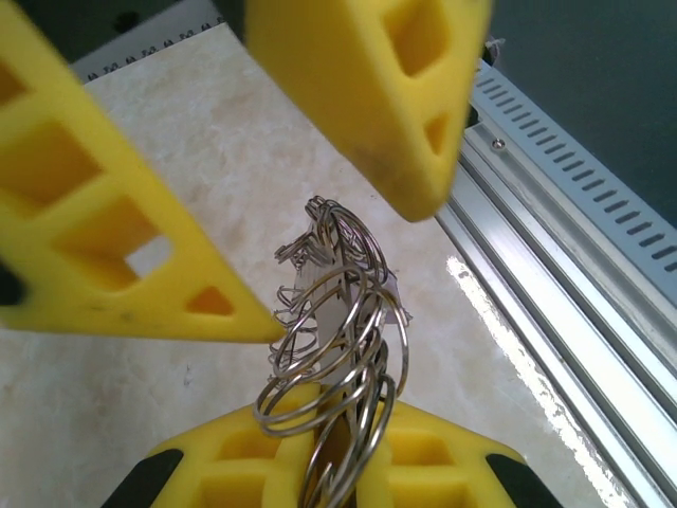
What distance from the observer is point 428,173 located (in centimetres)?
6.9

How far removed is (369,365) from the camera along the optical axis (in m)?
0.070

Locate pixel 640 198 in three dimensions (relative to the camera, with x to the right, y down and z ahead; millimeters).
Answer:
(221, -42, 294)

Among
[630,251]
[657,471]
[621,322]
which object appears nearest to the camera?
[657,471]

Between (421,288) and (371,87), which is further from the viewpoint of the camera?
(421,288)

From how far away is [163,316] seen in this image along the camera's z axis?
0.056 m

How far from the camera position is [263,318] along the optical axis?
6.3cm

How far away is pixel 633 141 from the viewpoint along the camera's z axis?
1.049 feet

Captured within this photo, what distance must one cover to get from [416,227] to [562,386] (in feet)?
0.475

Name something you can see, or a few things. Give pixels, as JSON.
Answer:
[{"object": "keyring", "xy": [341, 318]}]

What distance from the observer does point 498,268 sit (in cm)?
29.1

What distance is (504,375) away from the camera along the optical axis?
0.836 ft

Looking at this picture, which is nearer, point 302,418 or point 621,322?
point 302,418

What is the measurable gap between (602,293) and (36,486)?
1.307 feet

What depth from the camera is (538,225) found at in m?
0.301

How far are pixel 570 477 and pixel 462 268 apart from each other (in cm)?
13.8

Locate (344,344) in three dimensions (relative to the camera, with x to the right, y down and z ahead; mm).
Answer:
(2, 17, 80)
